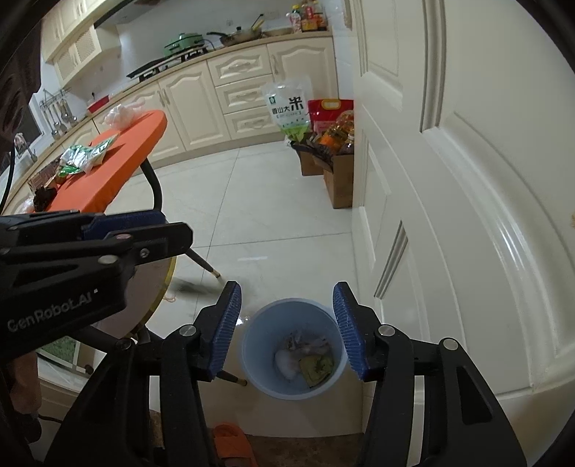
Check whether the camera can see a green wrapper. Answer: yes
Find any bin and give the pixel. Don't guess: give "N/A" if it isn't shown. Answer: x=250, y=345
